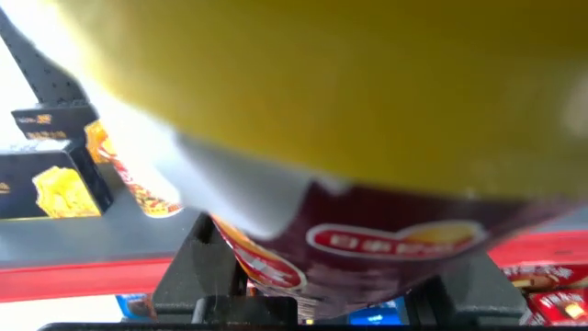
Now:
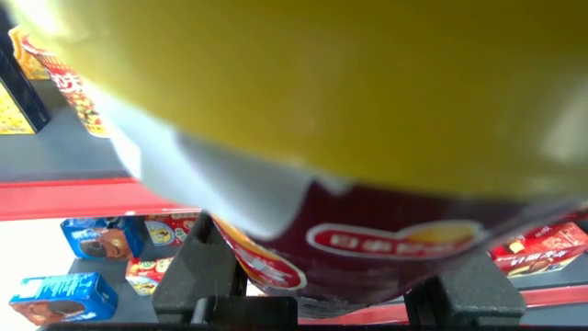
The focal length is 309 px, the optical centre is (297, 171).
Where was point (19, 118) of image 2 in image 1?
[90, 203]
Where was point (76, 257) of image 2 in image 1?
[123, 317]
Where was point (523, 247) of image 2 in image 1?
[582, 312]
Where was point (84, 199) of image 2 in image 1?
[139, 276]
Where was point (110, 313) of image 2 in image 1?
out of view
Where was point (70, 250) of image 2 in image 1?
[120, 312]
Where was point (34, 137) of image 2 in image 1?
[100, 218]
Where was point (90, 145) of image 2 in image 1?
[146, 225]
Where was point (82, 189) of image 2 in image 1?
[138, 267]
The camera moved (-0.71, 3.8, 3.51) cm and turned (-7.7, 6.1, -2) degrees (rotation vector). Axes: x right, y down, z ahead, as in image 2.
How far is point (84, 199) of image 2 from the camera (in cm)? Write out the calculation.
In image 1: (139, 276)
Lens distortion: small
With the camera's turn undone = (139, 276) rotated by (7.7, -6.1, 2) degrees = (99, 230)
Disparity in y = 230 − 199 = 31 px
Pixels from centre = 230 − 171 = 59 px
Depth = (focal length × move down − pixels from centre × move ahead) / disparity = (309 × 3.8 − 59 × 3.51) / 31 = (1174.2 − 207.09) / 31 = 967.11 / 31 = 31.2 cm
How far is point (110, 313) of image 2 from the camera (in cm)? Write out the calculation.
In image 1: out of view, so can't triangulate
Depth ≈ 55.7 cm
